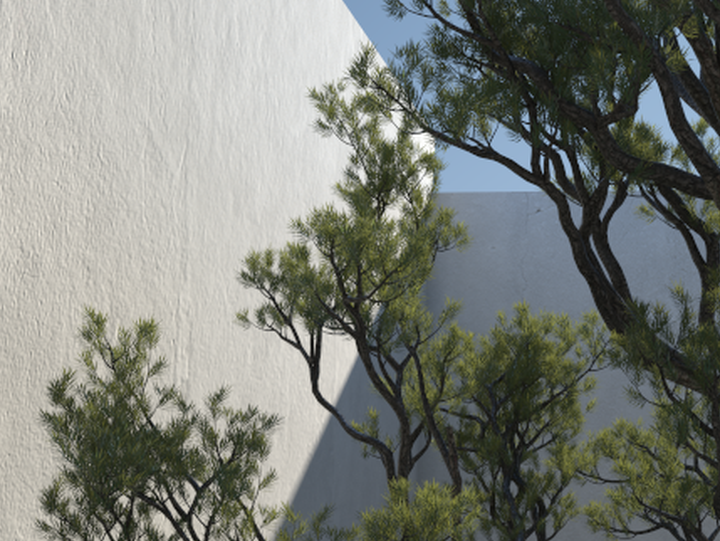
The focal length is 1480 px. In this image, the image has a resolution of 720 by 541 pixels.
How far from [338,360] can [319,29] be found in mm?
1080

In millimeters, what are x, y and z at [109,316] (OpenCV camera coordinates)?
(-556, 104, 3341)

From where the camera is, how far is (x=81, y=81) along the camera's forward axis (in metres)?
3.24

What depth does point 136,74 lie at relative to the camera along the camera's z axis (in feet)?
11.5

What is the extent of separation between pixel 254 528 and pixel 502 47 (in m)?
0.99

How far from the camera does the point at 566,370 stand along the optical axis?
3791mm

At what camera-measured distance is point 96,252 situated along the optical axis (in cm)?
328

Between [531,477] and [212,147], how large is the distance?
1197 millimetres

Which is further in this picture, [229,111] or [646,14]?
[229,111]

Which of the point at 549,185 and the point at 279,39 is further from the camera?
the point at 279,39

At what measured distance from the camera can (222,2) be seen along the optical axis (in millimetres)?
4068

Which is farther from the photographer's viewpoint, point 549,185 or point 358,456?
point 358,456

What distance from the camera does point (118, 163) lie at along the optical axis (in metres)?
3.41

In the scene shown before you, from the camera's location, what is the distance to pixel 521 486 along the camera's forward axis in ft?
12.2

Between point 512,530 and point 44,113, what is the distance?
1465mm

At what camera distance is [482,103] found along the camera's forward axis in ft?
8.66

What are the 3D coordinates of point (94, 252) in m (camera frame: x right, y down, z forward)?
(-0.57, -0.03, 3.28)

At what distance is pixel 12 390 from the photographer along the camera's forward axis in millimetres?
2899

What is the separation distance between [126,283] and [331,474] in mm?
1787

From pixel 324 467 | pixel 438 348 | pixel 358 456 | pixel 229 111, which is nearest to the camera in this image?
pixel 438 348

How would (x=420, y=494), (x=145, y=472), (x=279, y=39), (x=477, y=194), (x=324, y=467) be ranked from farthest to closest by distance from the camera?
(x=477, y=194) > (x=324, y=467) > (x=279, y=39) > (x=420, y=494) > (x=145, y=472)

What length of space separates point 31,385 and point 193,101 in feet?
3.67

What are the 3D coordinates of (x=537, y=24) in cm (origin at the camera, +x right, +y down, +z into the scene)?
(30, -41, 259)
